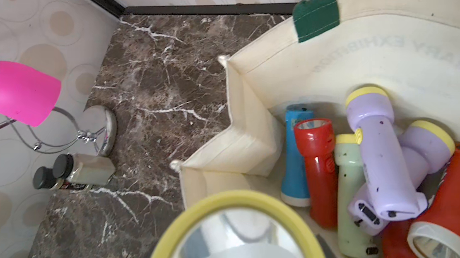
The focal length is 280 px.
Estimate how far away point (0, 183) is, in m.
0.638
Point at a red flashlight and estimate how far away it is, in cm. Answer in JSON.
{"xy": [315, 141], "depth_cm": 31.5}
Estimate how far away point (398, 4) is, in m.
0.211
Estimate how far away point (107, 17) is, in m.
0.797
